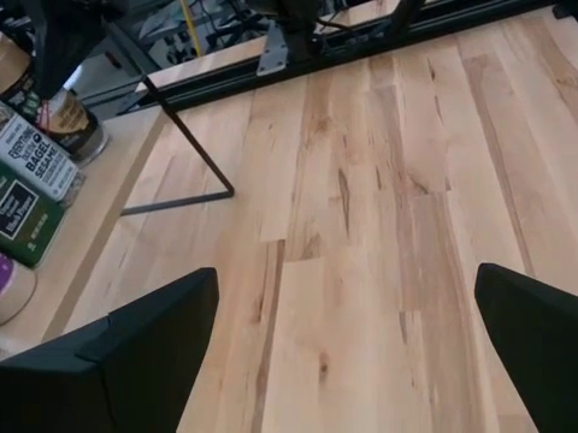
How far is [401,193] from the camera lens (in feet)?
1.337

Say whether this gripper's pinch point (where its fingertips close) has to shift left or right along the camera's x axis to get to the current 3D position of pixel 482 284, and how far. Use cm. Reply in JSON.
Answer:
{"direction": "right", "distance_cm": 3.5}

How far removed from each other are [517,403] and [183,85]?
0.699 m

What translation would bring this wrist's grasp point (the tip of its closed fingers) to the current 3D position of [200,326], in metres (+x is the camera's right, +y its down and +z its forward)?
(-0.038, 0.006, -0.013)

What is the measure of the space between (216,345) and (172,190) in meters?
0.267

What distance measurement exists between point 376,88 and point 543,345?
51.1cm

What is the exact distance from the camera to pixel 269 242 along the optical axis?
437mm

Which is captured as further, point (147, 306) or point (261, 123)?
point (261, 123)

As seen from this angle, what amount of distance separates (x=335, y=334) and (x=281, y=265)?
0.332 ft

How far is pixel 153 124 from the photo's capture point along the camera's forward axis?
0.390 meters

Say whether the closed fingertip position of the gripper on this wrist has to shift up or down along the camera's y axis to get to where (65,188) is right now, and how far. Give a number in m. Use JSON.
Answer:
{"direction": "up", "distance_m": 0.044}

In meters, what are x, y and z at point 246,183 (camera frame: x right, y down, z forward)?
(-0.055, -0.043, 0.517)

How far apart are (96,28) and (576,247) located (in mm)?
454

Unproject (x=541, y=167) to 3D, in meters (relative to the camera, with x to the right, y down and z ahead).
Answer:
(0.244, -0.047, 0.359)

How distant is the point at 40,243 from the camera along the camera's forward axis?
1.036ft

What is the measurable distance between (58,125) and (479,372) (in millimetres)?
404

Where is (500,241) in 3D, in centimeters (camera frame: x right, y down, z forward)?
(18.7, 2.2, 33.1)

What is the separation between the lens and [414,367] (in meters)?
0.297

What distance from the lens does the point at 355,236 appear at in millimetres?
396

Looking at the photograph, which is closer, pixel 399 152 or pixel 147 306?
pixel 147 306

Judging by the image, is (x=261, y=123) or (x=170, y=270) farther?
(x=261, y=123)

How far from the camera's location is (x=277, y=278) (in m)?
0.402

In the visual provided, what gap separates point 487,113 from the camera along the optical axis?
42.9cm

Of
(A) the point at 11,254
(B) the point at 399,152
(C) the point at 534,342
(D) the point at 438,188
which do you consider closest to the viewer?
(C) the point at 534,342

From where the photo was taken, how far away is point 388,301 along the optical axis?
13.35 inches

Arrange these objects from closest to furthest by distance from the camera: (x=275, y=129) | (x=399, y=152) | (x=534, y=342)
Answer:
(x=534, y=342) → (x=399, y=152) → (x=275, y=129)

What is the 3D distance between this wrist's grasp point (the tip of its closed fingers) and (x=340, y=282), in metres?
0.267
